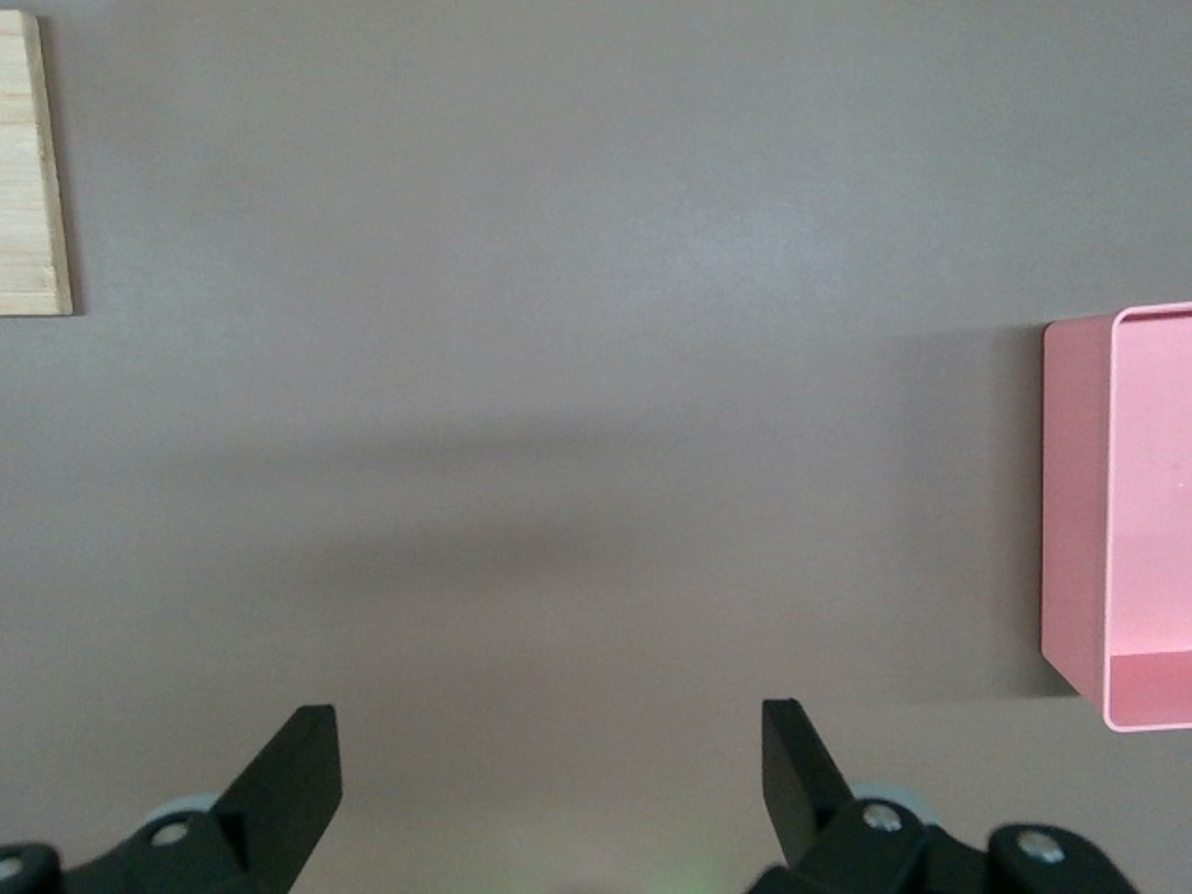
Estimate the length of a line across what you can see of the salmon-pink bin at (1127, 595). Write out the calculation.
Physical size ≈ 31.7 cm
Edges: (1116, 313), (1116, 729)
Size in the image = 729 - 313 = 416 px
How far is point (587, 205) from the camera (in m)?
0.595
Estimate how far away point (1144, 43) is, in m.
0.560
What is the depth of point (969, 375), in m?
0.607
